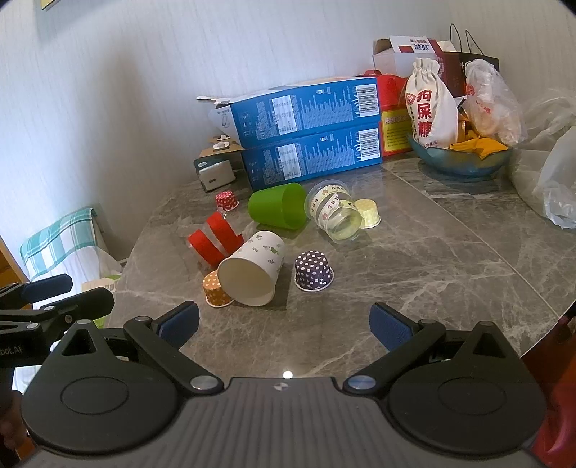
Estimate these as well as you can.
Input: When you look at this photo, can you tell me which of the two, the spot at (342, 144) or the spot at (183, 193), is positioned farther away from the camera that took it?
Output: the spot at (183, 193)
Input: Where in the image do you see a grey marble table, and how far from the camera (in millimeters)?
Output: (450, 259), 298 millimeters
